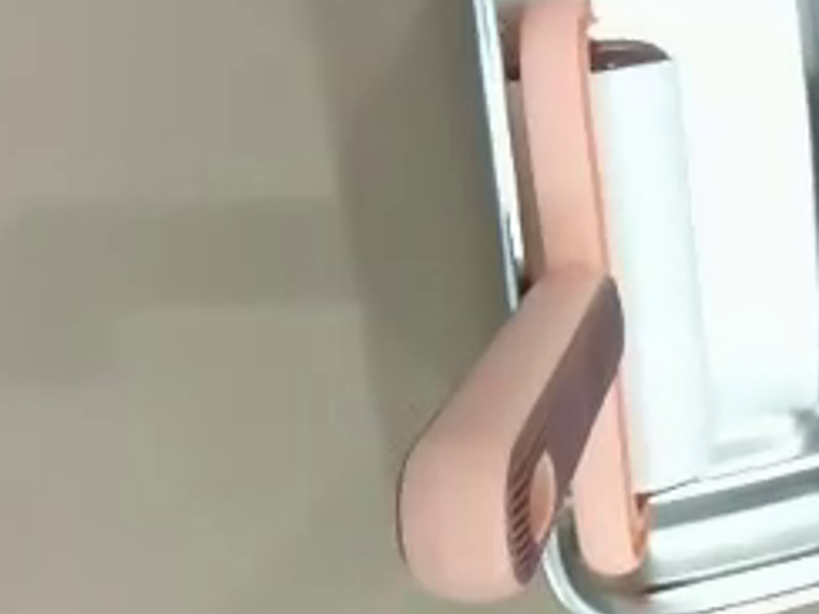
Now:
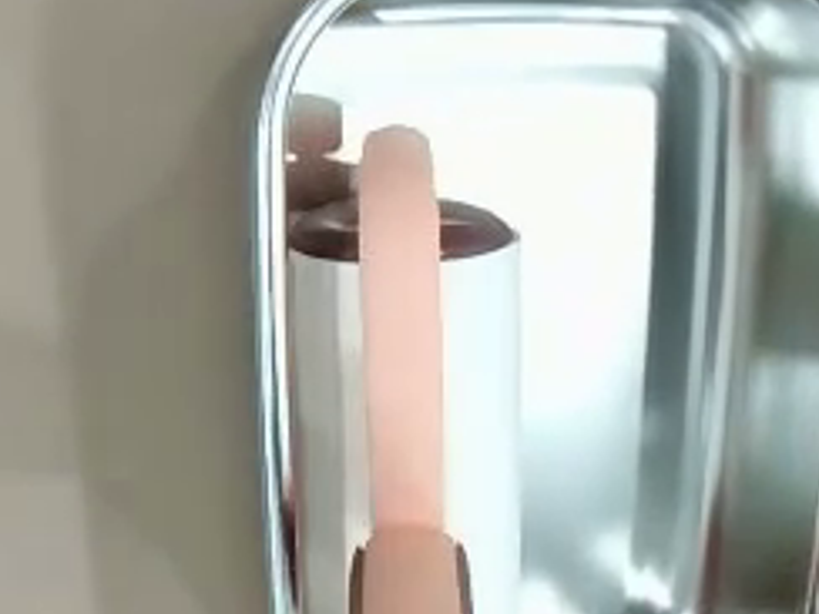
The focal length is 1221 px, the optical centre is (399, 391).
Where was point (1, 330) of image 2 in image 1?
[292, 175]
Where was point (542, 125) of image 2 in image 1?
out of view
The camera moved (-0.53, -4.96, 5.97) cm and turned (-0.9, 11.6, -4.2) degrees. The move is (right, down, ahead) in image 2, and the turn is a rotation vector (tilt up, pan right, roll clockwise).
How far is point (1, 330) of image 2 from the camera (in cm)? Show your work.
Match in image 1: (292, 175)
Lens distortion: too large to triangulate
Depth by eye ≈ 22.3 cm
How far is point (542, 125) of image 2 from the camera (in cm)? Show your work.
Match in image 1: out of view, so can't triangulate
Depth by eye ≈ 24.4 cm
